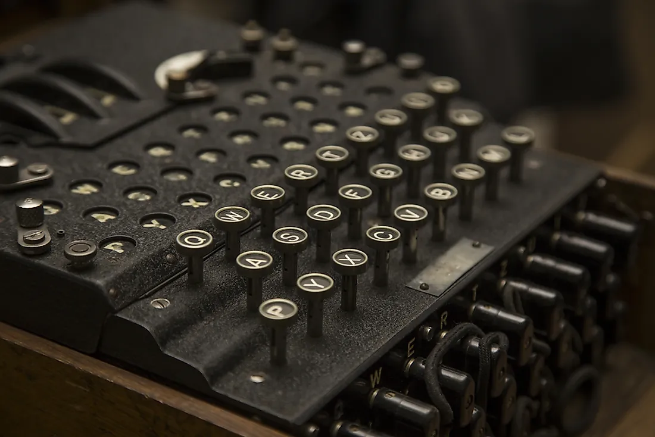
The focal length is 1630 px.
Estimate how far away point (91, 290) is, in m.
0.580
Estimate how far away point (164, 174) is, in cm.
66.9
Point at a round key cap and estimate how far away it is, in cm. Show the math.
Location: (278, 325)
Endpoints: (278, 299), (278, 365)
Span in pixels = 365 - 299 = 66 px
True span ≈ 2.3 cm
Distance from the camera = focal length * true span / span in pixels = 1630 * 2.3 / 66 = 56.8 cm
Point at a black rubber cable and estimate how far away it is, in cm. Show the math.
Location: (437, 361)
Endpoints: (443, 423), (458, 324)
Span in pixels = sqrt((458 - 443)^2 + (423 - 324)^2) = 100 px
True span ≈ 3.6 cm
Distance from the camera = focal length * true span / span in pixels = 1630 * 3.6 / 100 = 58.7 cm
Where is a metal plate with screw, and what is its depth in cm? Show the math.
Location: (450, 267)
Endpoints: (416, 290), (486, 244)
Span in pixels = sqrt((486 - 416)^2 + (290 - 244)^2) = 84 px
True span ≈ 3.2 cm
Distance from the camera = focal length * true span / span in pixels = 1630 * 3.2 / 84 = 62.1 cm
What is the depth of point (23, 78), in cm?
72.3
